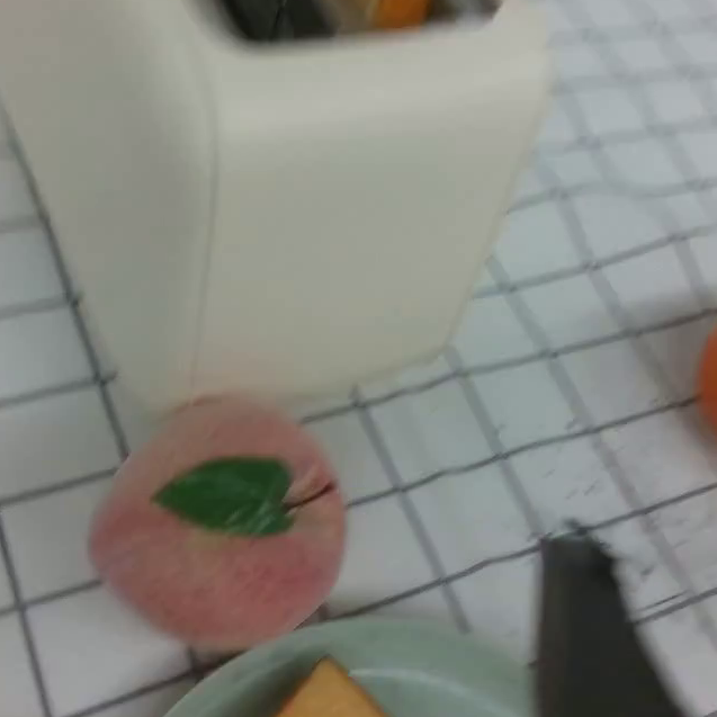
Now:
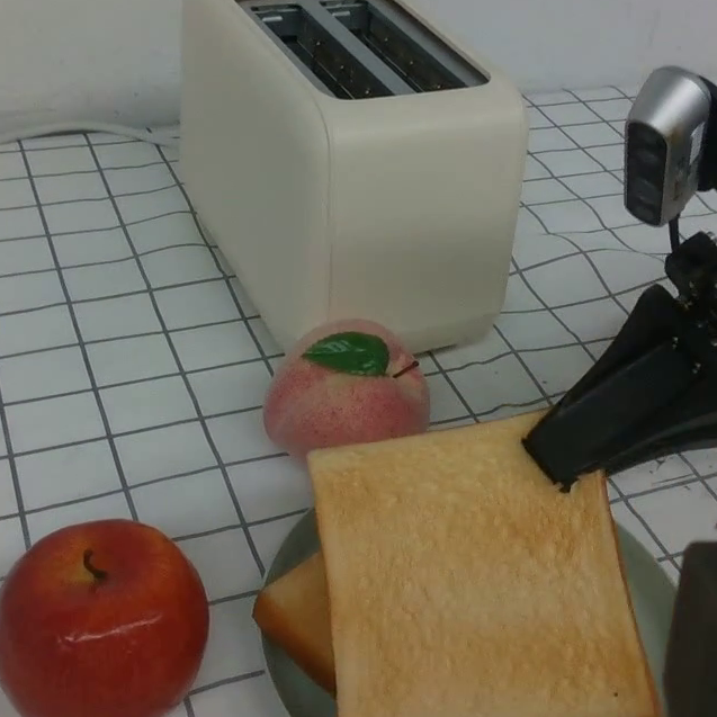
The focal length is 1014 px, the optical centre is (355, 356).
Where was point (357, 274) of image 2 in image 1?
[247, 325]
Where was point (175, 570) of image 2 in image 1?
out of view
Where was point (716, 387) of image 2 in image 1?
moved
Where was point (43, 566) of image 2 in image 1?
out of view
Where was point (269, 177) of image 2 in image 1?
[102, 154]
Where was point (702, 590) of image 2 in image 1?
on the gripper
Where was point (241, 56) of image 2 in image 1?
out of view
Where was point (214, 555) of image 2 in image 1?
out of view
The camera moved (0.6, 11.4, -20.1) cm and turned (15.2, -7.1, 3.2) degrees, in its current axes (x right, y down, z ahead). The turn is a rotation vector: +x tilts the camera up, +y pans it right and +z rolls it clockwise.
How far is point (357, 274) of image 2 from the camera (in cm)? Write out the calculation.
Match in image 1: (247, 325)
Lens distortion: small
With the camera's turn undone = (247, 325) rotated by (-15.2, 7.1, -3.2) degrees = (379, 601)
Disparity in y = 601 - 274 = 327 px
Pixels from centre = 601 - 356 = 245 px
Depth = (focal length * move down - pixels from centre * move ahead) / disparity = (1014 * 11.4 - 245 * (-20.1)) / 327 = (11559.6 - (-4924.5)) / 327 = 16484.1 / 327 = 50.4 cm
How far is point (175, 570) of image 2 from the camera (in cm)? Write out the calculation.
Match in image 1: out of view, so can't triangulate
Depth by eye ~ 37.4 cm
